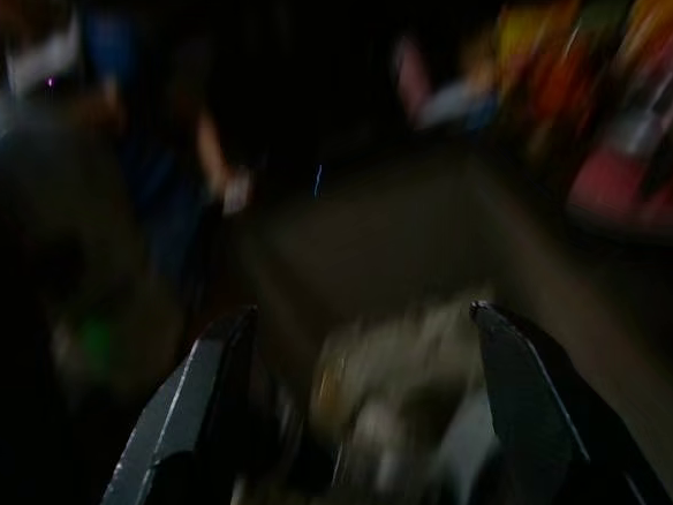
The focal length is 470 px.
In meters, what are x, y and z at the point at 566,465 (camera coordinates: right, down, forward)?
(0.035, 0.032, 0.071)

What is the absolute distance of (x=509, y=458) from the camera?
0.09 metres

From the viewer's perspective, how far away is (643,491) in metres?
0.07

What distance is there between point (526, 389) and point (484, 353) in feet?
0.08

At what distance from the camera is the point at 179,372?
83 mm

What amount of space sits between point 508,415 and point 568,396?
20 millimetres

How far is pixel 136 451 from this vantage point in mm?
69

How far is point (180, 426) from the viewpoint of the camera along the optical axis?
0.235 ft

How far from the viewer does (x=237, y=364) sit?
0.295 feet

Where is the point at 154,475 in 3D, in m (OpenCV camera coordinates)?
(-0.025, 0.031, 0.065)

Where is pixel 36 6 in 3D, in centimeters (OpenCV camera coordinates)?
(-62.6, -51.2, 94.7)

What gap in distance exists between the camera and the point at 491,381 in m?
0.11

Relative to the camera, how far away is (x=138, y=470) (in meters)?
0.07

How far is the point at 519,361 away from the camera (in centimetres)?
9.0
